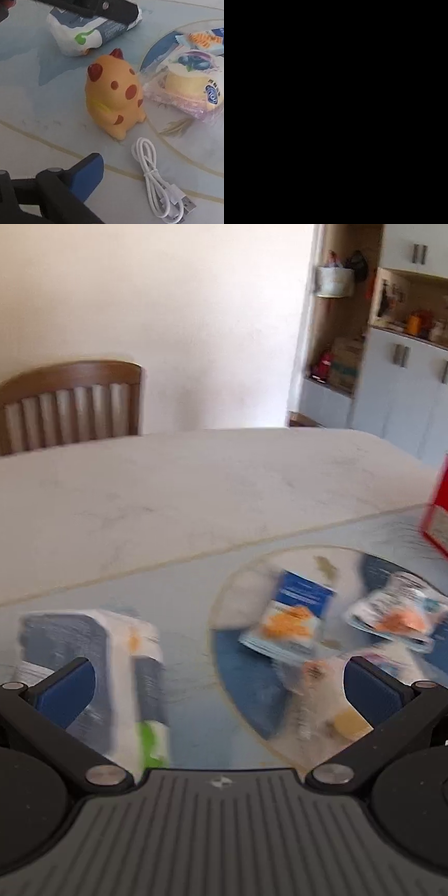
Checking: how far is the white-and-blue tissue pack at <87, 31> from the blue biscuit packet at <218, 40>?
15.7 cm.

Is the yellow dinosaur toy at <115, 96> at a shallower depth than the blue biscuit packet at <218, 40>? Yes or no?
Yes.

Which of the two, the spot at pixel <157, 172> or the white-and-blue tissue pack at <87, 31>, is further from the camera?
The white-and-blue tissue pack at <87, 31>.

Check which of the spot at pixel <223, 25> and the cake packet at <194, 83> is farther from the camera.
The spot at pixel <223, 25>.

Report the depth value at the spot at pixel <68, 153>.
23.5 cm.

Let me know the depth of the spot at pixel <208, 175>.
19.5 cm.

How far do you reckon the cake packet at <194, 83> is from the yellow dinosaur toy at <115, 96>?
7.0 cm.

